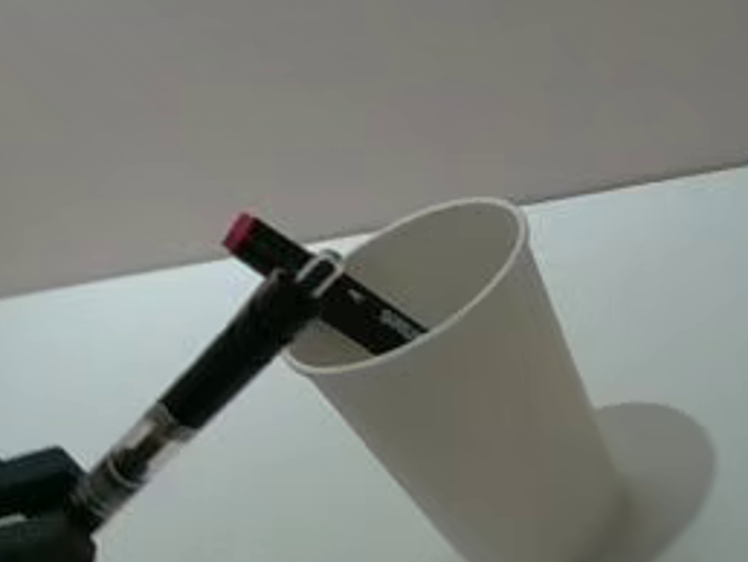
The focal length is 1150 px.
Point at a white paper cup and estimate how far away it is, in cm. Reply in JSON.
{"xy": [476, 418], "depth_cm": 34.5}
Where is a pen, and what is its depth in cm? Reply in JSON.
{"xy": [285, 302], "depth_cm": 23.2}
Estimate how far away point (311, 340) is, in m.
0.39
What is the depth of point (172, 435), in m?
0.25
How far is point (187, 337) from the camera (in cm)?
71.9
